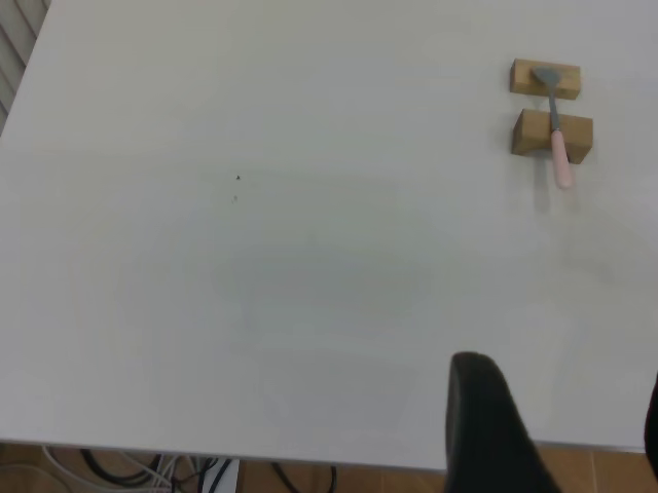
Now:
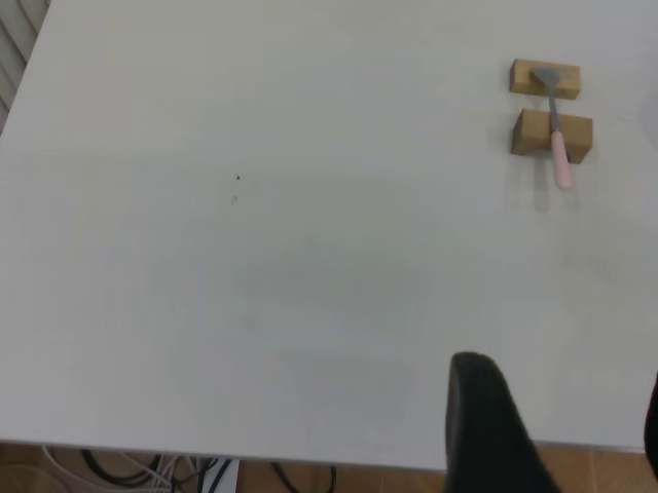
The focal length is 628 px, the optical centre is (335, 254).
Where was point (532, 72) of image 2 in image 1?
[532, 72]
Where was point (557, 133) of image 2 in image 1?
[557, 132]
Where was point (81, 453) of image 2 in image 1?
[81, 453]
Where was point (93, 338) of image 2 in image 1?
[92, 338]
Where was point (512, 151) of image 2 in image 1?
[512, 151]
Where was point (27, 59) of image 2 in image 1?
[26, 61]
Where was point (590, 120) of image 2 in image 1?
[590, 120]
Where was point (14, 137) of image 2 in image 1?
[14, 136]
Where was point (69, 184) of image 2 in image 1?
[68, 184]
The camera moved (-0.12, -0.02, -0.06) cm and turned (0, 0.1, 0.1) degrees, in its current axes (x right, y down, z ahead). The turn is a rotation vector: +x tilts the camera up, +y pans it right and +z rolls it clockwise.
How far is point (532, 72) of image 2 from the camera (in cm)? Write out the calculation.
Match in image 1: (532, 72)
Lens distortion: small
Corrected for the turn = (532, 72) rotated by (0, -0.1, -0.1) degrees = (530, 72)
Disparity in x = 530 - 532 = -2 px, too small to triangulate
Estimated depth ≈ 61.2 cm
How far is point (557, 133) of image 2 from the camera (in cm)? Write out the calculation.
Match in image 1: (557, 132)
Lens distortion: small
Corrected for the turn = (557, 132) rotated by (0, -0.1, -0.1) degrees = (556, 132)
Disparity in x = 556 - 557 = -1 px, too small to triangulate
Estimated depth ≈ 55.0 cm
